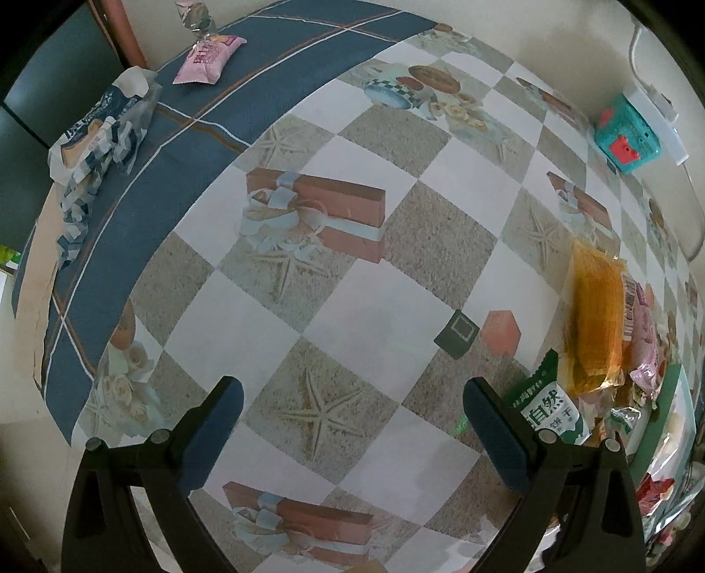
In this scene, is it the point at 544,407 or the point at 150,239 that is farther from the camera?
the point at 150,239

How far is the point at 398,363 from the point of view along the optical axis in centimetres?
14.4

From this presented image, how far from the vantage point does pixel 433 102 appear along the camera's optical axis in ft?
0.584

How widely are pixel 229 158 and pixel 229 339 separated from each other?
5.04 inches

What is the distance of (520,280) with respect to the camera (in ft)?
0.508

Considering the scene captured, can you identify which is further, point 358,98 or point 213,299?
point 358,98

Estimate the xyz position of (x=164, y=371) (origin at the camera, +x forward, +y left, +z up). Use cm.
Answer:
(13.6, 11.7, -4.3)

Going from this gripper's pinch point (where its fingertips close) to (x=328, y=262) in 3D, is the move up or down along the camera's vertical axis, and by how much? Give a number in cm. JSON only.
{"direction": "up", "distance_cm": 5.8}

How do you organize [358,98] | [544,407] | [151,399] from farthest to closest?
1. [358,98]
2. [151,399]
3. [544,407]

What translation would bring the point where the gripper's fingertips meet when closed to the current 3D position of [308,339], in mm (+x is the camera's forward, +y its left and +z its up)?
(13, 23, 15)

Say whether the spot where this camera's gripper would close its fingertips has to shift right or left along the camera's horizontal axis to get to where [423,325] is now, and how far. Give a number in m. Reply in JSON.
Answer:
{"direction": "right", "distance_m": 0.041}

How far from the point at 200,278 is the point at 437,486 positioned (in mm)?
193

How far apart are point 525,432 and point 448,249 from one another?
0.116 m

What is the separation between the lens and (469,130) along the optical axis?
0.572 feet

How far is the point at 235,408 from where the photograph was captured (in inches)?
3.79

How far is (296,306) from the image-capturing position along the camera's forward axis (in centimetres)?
14.7

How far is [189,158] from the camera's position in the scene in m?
0.160

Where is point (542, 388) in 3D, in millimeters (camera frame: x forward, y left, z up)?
(115, -104, -46)

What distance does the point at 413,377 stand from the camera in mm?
143

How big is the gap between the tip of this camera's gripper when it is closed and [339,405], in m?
0.023

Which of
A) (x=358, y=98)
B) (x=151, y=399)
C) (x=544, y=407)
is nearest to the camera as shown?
(x=544, y=407)

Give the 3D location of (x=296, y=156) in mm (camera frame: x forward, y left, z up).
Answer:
(162, 37, 99)

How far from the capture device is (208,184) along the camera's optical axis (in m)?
0.157

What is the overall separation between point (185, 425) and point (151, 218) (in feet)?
0.526

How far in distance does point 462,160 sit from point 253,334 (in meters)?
0.185

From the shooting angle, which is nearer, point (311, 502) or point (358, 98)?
point (311, 502)

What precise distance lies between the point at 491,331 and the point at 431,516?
126mm
